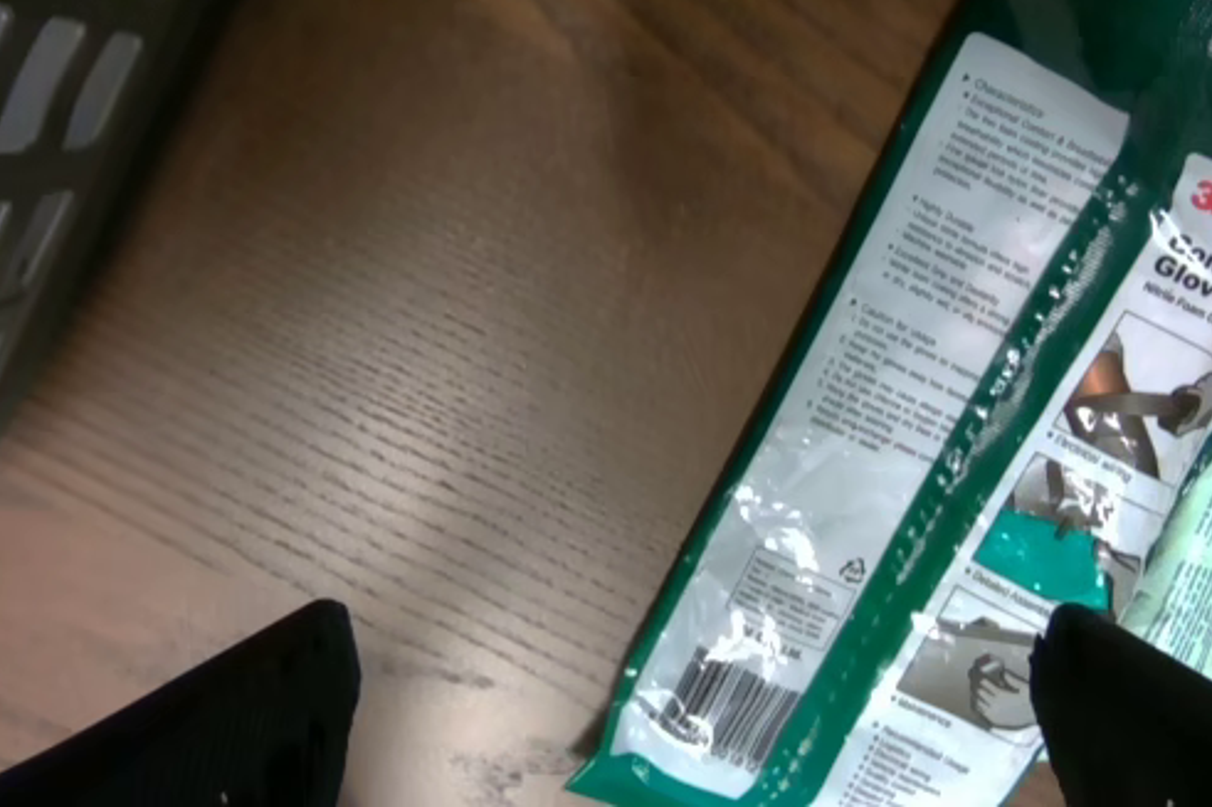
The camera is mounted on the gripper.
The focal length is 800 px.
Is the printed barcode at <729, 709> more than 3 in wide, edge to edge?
no

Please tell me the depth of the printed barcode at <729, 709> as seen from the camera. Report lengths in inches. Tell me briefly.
Roughly 9.9 in.

